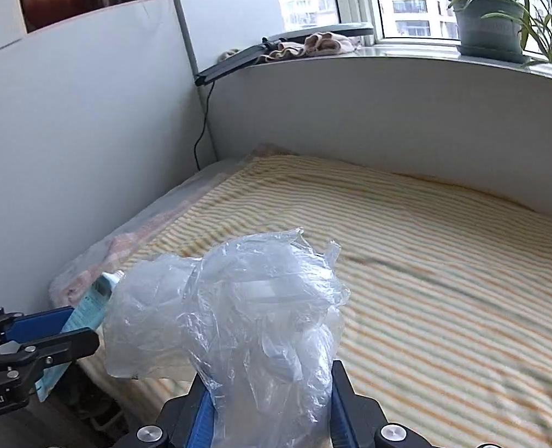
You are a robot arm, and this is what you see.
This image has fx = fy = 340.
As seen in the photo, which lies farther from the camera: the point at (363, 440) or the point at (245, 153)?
The point at (245, 153)
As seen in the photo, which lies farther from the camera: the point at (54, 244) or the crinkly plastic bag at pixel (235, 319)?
The point at (54, 244)
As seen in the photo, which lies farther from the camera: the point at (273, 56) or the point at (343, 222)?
The point at (273, 56)
